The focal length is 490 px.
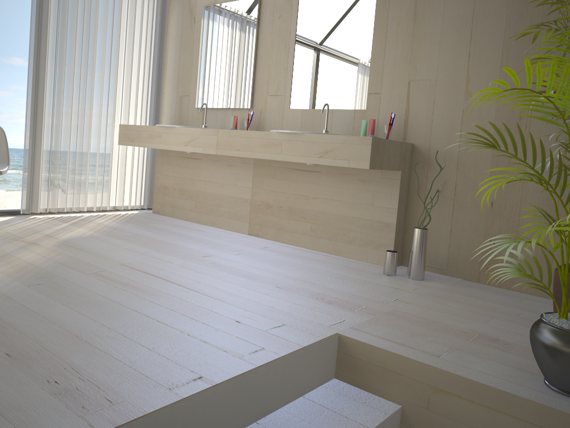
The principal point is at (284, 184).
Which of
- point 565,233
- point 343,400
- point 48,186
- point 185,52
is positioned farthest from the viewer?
point 185,52

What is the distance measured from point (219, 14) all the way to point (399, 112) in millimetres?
1886

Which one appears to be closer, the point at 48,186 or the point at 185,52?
the point at 48,186

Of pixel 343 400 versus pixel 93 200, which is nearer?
pixel 343 400

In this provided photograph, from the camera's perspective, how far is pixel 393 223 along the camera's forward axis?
3017mm

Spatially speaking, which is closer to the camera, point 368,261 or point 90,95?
point 368,261

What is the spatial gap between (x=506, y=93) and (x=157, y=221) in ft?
9.06

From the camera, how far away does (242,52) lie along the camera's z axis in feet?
13.0

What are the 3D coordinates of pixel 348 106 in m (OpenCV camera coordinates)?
(0.44, -0.53, 3.38)

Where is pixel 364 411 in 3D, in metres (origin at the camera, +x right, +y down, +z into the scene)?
(0.26, 0.74, 1.61)

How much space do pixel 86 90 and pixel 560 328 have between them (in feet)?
12.1

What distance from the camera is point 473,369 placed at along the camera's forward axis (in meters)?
1.60

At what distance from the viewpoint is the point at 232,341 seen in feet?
5.46

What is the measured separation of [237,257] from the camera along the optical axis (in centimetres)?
296

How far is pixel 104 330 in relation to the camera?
1.66 meters

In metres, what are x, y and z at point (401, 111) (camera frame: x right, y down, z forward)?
(0.74, -0.46, 3.13)

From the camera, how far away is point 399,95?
10.3 feet

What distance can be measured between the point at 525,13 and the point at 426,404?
2136 millimetres

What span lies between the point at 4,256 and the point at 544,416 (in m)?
2.47

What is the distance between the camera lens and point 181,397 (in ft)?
4.16

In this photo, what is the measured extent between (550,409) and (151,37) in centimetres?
407

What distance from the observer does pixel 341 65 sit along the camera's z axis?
11.2 ft

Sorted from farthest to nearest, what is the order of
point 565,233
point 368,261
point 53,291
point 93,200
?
point 93,200 > point 368,261 > point 565,233 > point 53,291
